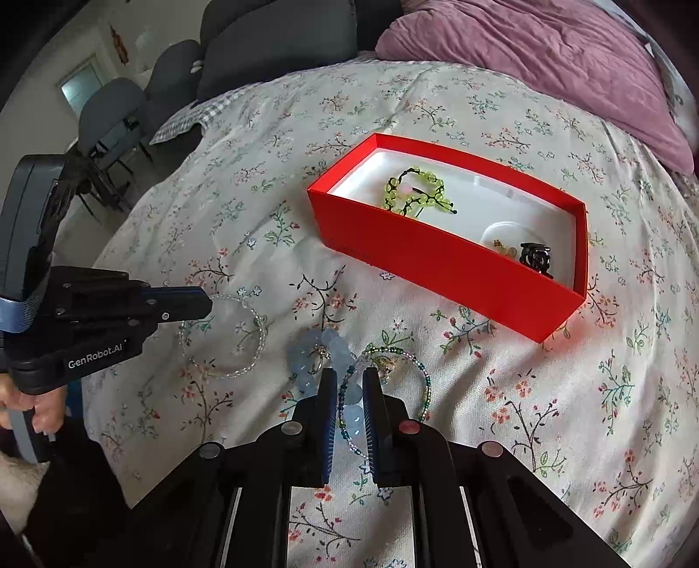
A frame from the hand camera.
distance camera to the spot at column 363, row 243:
0.178m.
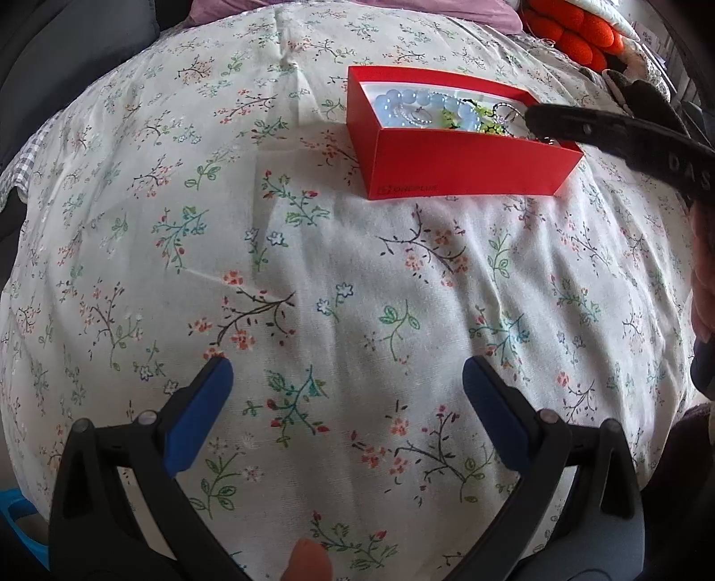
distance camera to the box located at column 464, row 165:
0.151m.
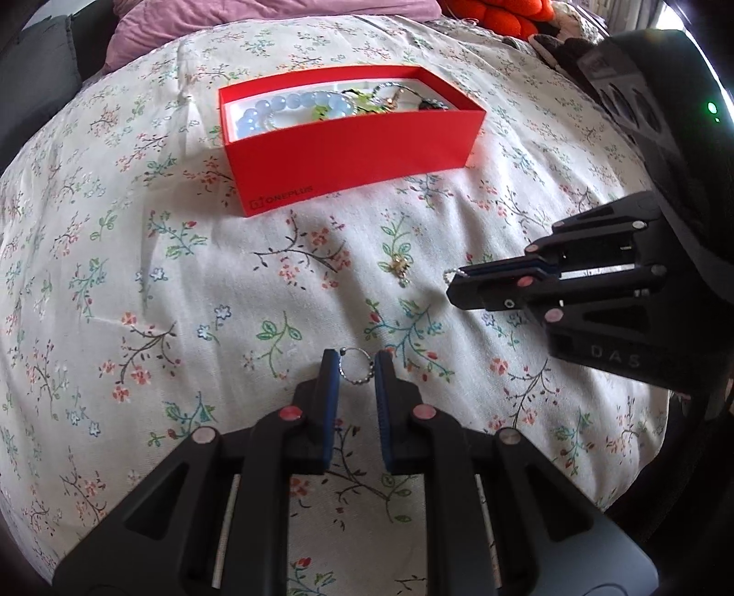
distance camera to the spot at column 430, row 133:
0.164m.
